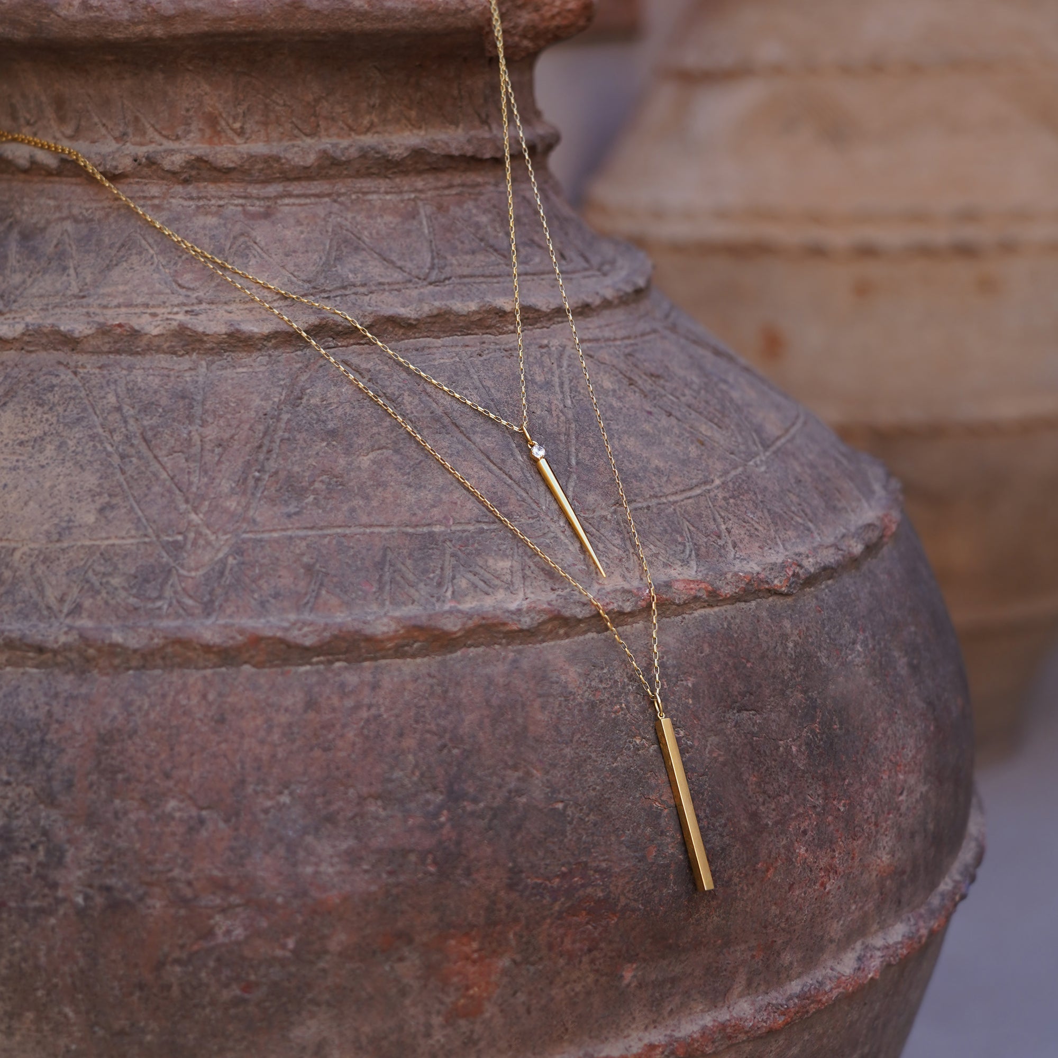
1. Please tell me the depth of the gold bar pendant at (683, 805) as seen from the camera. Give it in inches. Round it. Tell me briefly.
The camera sees the gold bar pendant at (683, 805) at a depth of 21 in.
